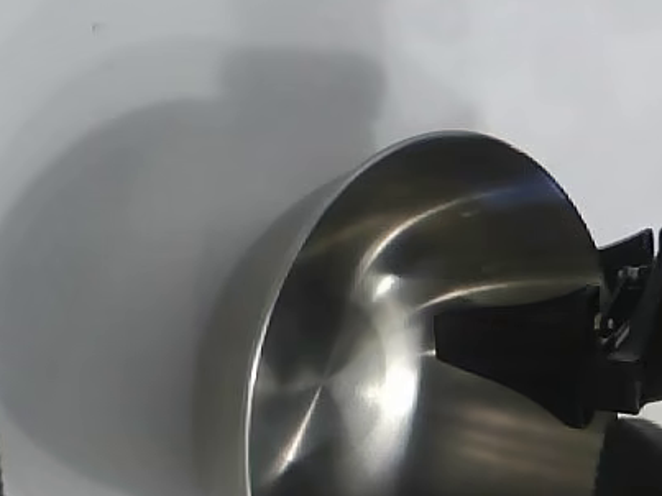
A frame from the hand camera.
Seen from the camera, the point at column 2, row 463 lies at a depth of 31.4 centimeters.
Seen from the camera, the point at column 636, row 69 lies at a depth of 61.1 centimeters.
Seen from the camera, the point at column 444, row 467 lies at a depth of 38.6 centimeters.
